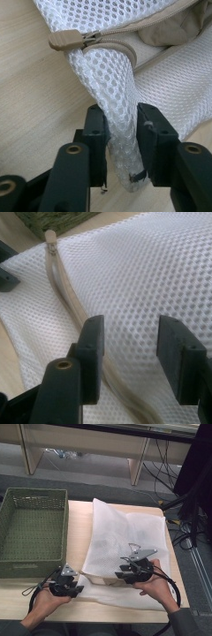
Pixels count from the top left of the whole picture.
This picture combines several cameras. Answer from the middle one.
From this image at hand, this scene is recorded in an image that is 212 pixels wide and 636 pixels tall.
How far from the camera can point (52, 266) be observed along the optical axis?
0.18m

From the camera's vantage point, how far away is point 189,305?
0.10 m

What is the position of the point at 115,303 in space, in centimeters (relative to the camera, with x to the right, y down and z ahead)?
(0.6, -0.9, 12.4)

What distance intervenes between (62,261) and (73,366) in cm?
13.7

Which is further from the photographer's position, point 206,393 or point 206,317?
point 206,317

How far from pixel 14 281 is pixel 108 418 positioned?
149 millimetres

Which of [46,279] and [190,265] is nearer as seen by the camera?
[190,265]

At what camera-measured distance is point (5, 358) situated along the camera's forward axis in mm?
202

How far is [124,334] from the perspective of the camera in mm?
119

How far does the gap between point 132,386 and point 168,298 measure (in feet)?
0.18

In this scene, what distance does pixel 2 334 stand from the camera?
0.21m

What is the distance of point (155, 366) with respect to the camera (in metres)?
0.11

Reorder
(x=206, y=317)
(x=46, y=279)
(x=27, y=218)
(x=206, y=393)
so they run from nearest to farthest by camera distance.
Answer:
1. (x=206, y=393)
2. (x=206, y=317)
3. (x=46, y=279)
4. (x=27, y=218)

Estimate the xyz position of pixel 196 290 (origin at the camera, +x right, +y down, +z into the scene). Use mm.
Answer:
(45, -14, 100)

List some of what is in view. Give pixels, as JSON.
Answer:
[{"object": "beige zipper tape", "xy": [67, 299]}]

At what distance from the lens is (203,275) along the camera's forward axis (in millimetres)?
99

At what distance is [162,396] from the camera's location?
0.11 meters

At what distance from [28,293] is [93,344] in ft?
0.49
